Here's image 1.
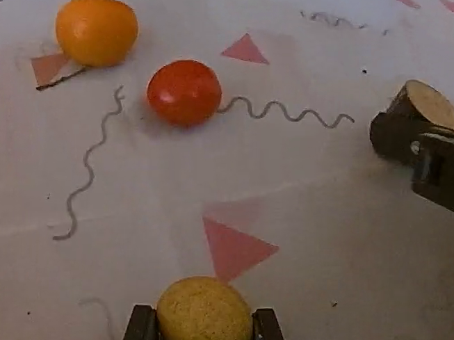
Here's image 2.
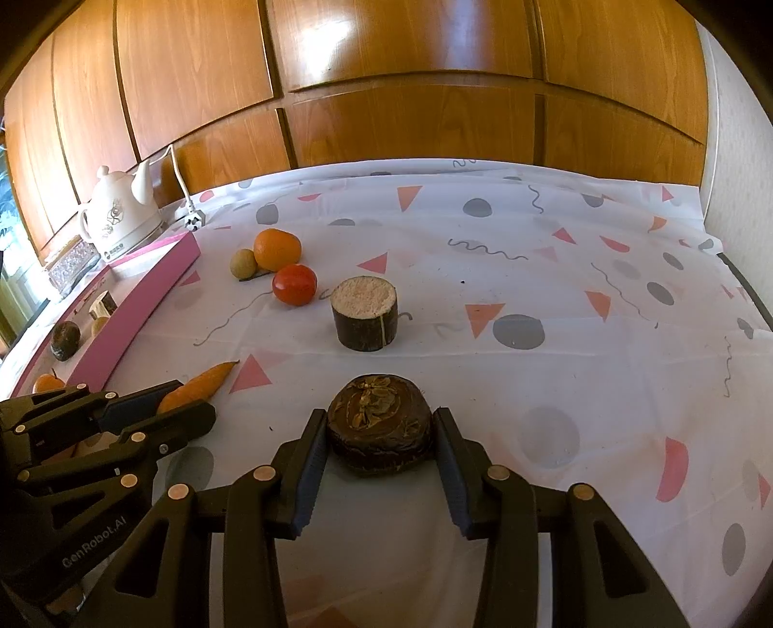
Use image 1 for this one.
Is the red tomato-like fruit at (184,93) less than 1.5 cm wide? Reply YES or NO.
NO.
